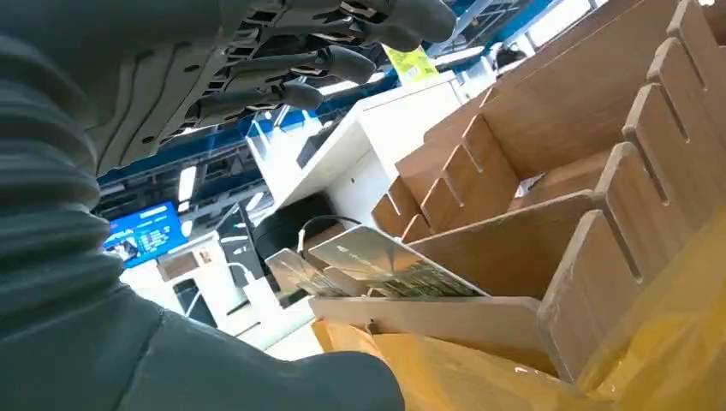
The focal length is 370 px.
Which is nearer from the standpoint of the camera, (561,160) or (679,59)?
(679,59)

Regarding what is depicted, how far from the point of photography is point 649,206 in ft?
0.32

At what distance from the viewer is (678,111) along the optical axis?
0.11 metres

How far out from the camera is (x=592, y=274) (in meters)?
0.08

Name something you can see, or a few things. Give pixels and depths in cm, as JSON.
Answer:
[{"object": "cards", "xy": [386, 261], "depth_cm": 11.3}, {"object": "slotted wooden dividers", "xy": [598, 197], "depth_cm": 9.0}]

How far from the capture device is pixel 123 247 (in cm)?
461.1

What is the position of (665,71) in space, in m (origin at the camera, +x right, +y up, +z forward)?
(0.090, 0.043, 0.112)

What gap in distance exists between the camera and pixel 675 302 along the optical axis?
9.5 cm

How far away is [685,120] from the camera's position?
11.3 cm

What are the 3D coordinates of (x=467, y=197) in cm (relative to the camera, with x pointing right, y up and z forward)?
(5.2, 0.8, 20.3)

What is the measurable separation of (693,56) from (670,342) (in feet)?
0.32

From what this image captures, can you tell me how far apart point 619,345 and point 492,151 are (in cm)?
15.1

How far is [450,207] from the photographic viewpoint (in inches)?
7.73

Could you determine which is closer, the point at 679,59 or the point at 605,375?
the point at 605,375

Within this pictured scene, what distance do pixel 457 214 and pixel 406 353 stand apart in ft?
0.27

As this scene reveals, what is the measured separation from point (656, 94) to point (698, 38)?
42mm

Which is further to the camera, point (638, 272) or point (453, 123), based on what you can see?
point (453, 123)

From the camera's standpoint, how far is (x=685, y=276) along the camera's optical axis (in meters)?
0.10
